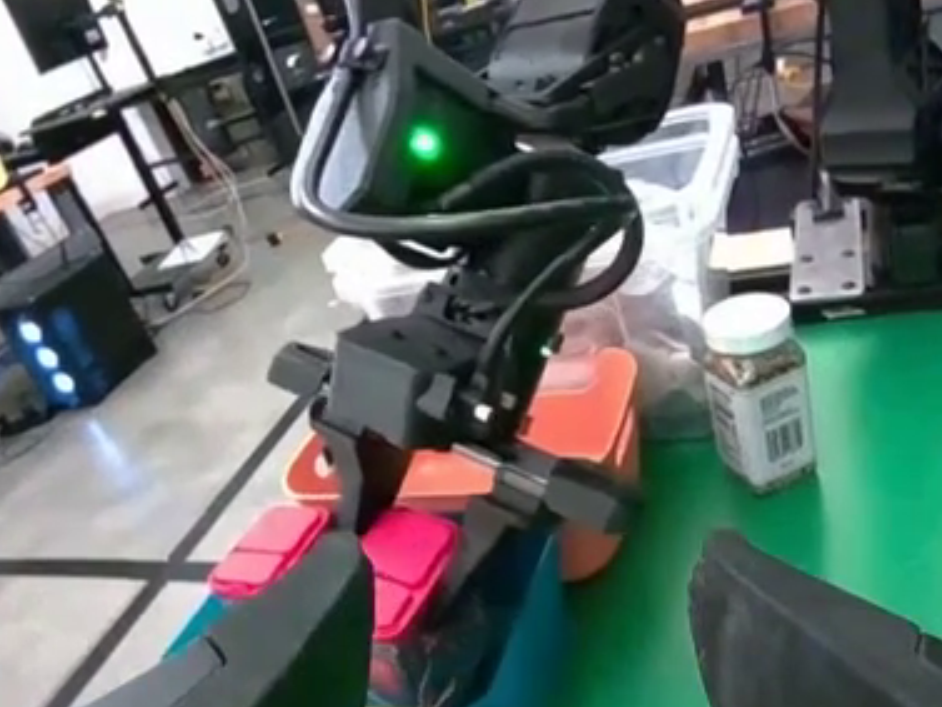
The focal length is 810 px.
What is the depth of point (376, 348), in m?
0.310
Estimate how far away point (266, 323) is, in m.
3.466
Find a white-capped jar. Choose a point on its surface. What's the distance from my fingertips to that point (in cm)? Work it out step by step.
Where the fingertips would meet: at (530, 574), depth ≈ 11.0 cm
White-capped jar: at (760, 408), depth ≈ 43.8 cm
Forward = object depth - fingertip depth = 43.8 - 11.0 = 32.8 cm
Right of the fingertips ≈ 15.5 cm
Down from the fingertips ≈ -3.2 cm
Total distance = sqrt(forward^2 + right^2 + down^2) = sqrt(32.8^2 + 15.5^2 + (-3.2)^2) = 36.4 cm
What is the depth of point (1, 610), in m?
2.221
